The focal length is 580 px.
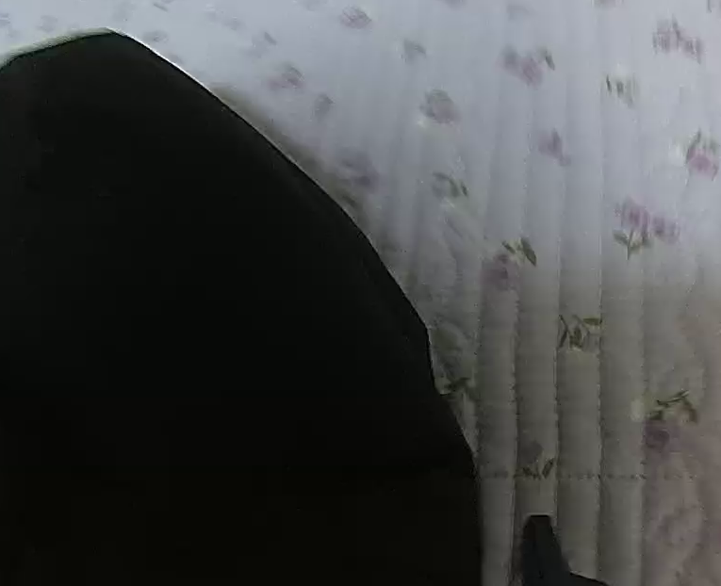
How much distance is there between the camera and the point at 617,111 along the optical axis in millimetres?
199

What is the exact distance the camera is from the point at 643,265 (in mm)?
167

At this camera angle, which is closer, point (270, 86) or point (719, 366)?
point (719, 366)

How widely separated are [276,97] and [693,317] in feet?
0.626

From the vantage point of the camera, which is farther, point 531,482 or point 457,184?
point 457,184

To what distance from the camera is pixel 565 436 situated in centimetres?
14.9

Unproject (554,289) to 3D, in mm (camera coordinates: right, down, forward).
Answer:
(59, -2, 171)

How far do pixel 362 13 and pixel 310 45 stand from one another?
30mm

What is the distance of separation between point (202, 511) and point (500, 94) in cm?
18.9

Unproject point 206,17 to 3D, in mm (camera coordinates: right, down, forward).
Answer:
(-94, -160, 302)

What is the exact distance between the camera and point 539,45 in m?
0.224

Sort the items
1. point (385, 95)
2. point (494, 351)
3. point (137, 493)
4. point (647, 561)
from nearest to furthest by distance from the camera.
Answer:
point (137, 493), point (647, 561), point (494, 351), point (385, 95)

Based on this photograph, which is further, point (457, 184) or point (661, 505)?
point (457, 184)

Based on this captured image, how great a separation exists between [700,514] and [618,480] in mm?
25

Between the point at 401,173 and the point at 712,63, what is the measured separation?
5.51 inches

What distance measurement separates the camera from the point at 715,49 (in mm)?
201

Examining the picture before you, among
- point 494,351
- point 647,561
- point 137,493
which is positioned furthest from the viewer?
point 494,351

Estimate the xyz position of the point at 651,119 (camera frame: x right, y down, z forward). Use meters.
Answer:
(0.105, -0.070, 0.193)

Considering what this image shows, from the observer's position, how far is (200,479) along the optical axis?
0.086 meters

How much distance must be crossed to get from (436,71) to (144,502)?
0.664 ft

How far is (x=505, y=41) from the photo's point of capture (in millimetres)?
230

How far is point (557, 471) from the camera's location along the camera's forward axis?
14.5 centimetres

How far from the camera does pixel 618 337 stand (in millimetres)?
158
